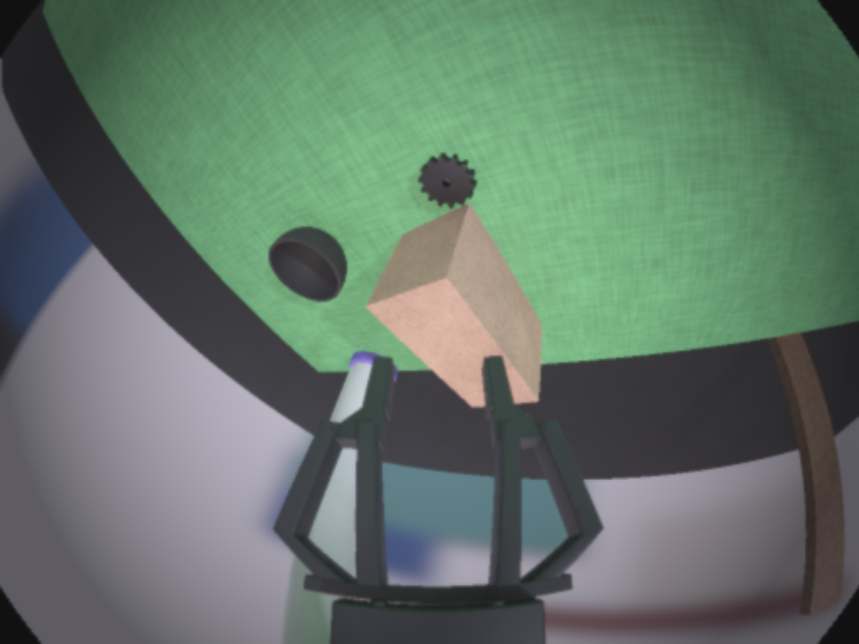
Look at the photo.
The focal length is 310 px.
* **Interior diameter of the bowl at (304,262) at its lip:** 9 cm
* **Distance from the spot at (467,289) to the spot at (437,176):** 10 cm
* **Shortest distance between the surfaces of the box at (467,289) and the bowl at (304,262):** 6 cm
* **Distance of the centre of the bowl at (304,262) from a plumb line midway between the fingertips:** 21 cm
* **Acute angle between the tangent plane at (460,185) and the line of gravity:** 89°
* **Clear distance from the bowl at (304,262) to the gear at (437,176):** 11 cm
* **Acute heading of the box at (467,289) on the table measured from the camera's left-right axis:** 54°
